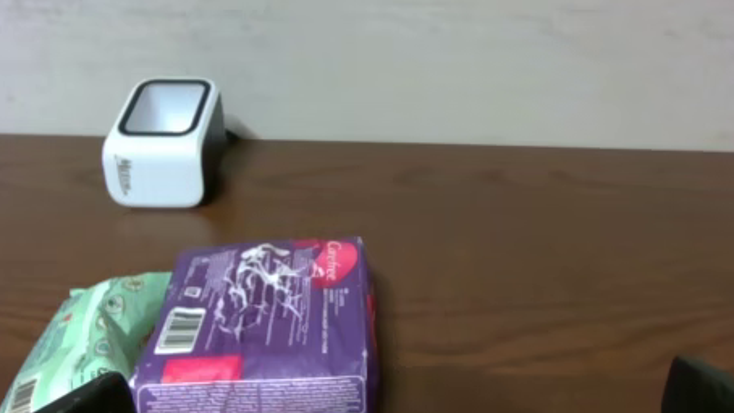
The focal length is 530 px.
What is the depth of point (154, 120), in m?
0.474
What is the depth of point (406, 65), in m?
0.560
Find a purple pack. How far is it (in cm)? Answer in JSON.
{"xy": [254, 383], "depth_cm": 24.3}
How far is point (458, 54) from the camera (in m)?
0.553
